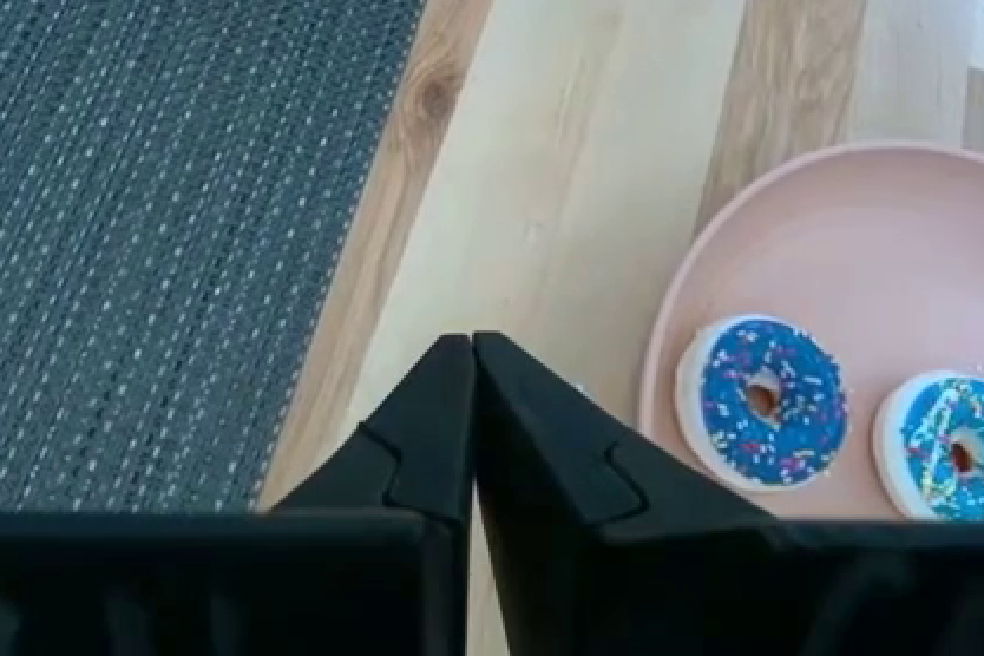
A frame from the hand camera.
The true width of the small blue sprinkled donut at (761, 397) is 49mm.
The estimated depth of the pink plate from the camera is 250mm.
